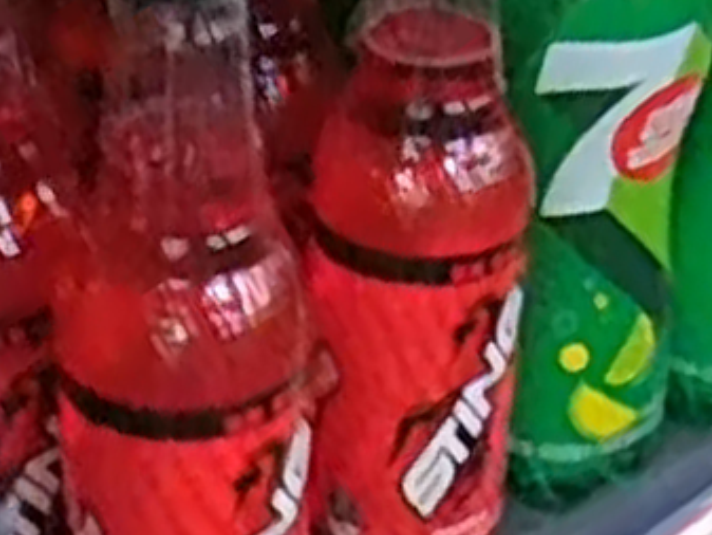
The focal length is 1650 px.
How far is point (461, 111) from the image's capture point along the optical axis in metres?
0.39

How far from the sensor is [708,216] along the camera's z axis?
0.49 meters

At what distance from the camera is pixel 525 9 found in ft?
1.38

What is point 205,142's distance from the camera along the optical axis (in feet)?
1.07

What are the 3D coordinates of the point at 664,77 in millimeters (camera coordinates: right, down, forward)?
(78, -48, 413)

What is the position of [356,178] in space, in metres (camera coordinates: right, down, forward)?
(0.000, -0.021, 0.395)

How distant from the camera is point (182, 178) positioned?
1.084 ft

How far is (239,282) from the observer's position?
34.2cm

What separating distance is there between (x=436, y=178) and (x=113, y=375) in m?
0.09

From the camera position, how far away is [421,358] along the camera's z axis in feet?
1.32

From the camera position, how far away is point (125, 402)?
343mm

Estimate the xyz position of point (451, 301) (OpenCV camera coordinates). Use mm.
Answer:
(23, 8, 395)

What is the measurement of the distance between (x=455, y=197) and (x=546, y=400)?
101mm

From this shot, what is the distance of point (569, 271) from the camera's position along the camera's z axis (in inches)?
17.66

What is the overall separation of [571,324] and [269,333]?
134 millimetres

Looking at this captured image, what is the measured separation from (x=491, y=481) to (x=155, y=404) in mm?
122
